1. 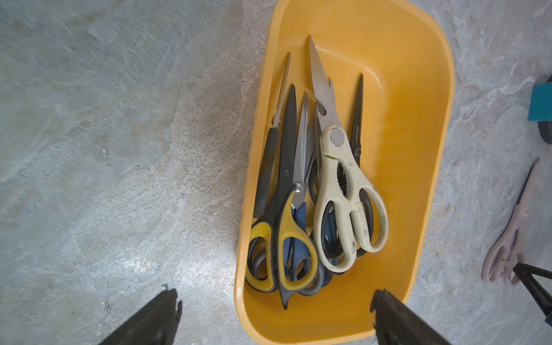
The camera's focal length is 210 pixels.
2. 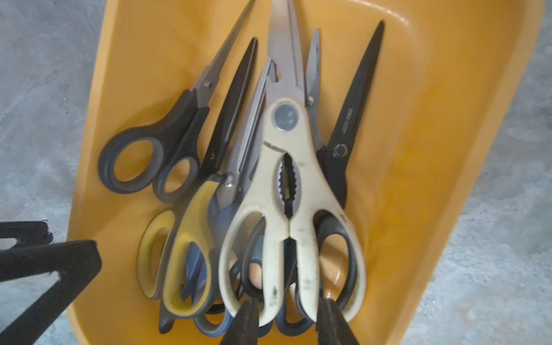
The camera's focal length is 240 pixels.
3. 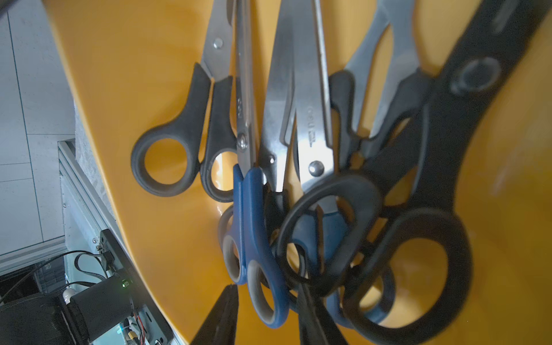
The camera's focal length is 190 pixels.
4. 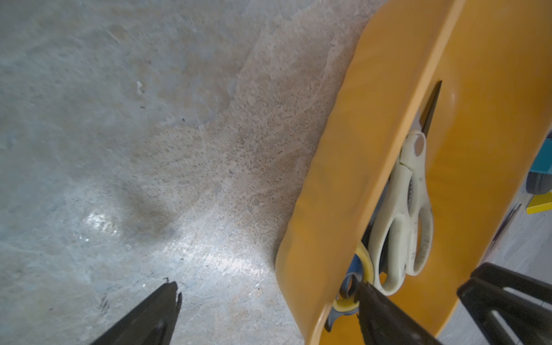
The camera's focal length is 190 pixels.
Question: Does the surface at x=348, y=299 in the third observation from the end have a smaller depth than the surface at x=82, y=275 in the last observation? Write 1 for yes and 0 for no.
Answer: 0

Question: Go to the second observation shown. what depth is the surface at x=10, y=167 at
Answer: 9.0 in

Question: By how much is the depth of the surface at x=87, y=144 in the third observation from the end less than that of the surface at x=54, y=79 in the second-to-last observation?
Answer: 8.1 in

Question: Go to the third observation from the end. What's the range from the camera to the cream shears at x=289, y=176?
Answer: 5.5 in

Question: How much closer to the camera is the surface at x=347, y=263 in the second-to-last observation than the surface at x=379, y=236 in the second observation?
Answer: 2.3 in

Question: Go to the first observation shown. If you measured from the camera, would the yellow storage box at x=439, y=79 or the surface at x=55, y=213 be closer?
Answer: The surface at x=55, y=213

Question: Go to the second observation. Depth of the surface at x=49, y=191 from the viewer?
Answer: 8.7 in

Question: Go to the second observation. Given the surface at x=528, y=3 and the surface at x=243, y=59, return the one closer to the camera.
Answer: The surface at x=528, y=3

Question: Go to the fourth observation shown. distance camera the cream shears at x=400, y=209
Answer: 5.6 in

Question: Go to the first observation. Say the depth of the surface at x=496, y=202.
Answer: 12.5 in

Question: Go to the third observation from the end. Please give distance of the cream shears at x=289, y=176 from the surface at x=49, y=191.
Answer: 8.7 in

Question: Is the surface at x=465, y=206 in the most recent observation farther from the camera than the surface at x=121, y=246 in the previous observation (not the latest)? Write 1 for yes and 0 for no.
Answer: 0

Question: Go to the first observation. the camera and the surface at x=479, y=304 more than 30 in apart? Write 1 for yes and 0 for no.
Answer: 0

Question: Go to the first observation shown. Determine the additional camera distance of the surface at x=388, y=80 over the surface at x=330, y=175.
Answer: 1.3 in

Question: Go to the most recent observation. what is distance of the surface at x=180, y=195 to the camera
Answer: 4.3 in

